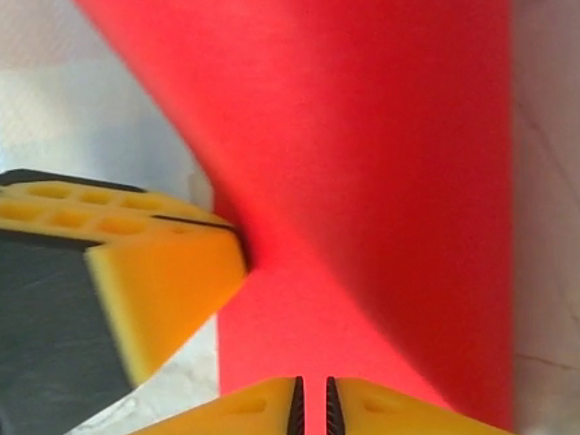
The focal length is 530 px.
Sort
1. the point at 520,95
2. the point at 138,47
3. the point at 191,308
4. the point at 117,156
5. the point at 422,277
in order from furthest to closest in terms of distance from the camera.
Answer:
the point at 117,156 → the point at 138,47 → the point at 191,308 → the point at 422,277 → the point at 520,95

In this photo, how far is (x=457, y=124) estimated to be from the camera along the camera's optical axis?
8.1 cm

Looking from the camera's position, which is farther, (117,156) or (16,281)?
(117,156)

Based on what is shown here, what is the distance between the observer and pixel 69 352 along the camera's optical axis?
118mm

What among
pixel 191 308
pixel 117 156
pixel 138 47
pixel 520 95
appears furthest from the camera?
pixel 117 156

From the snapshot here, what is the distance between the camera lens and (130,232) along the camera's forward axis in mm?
128

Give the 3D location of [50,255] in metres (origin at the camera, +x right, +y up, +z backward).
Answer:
(-0.049, -0.008, -0.110)

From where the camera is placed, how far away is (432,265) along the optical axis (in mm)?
93

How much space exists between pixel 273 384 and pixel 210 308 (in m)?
0.050

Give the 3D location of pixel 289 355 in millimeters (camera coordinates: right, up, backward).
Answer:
(0, -36, -138)

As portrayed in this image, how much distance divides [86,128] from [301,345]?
5.10 inches

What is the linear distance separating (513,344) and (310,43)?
0.065 m

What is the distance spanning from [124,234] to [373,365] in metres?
0.066

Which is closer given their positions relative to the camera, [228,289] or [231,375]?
[228,289]

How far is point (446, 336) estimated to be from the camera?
9.6 cm

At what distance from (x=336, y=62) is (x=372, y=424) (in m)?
0.062

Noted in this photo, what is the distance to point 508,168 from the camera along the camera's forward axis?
0.078 m

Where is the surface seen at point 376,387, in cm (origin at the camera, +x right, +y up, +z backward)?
(1.4, -2.7, -8.3)

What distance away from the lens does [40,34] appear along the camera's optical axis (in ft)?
0.712

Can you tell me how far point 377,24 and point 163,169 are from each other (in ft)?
0.322

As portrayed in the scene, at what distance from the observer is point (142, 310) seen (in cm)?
11.8

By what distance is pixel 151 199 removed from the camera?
0.150 meters
